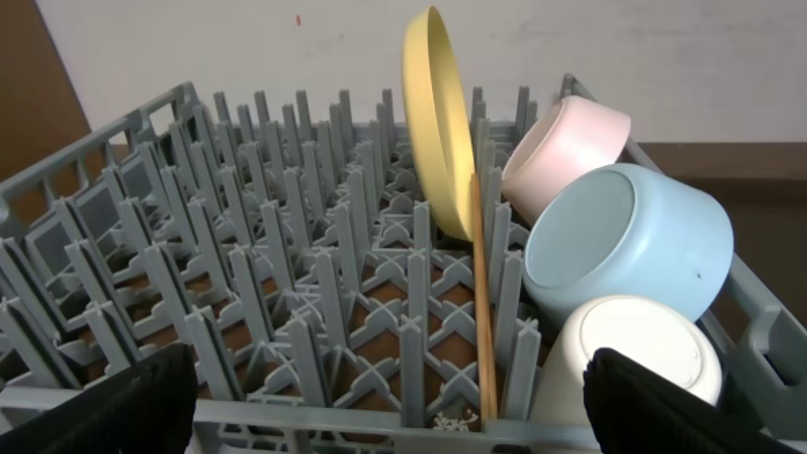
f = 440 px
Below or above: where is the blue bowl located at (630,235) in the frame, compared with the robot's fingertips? above
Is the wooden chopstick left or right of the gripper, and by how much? right 60 millimetres
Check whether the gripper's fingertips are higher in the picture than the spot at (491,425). yes
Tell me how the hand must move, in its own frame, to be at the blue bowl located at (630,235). right 120 millimetres, down 35 millimetres and forward 123 millimetres
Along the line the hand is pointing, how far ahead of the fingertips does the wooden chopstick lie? 182 millimetres
